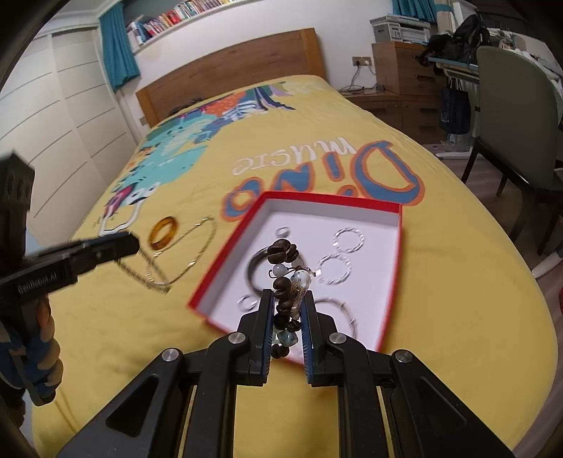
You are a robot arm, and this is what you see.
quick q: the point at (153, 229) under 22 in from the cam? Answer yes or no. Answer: Yes
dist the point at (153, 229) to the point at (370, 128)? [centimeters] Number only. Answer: 59.7
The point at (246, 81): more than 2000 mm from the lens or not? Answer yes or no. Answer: No
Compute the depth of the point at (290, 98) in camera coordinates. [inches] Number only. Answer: 38.1
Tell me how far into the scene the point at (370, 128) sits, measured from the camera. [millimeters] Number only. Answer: 510
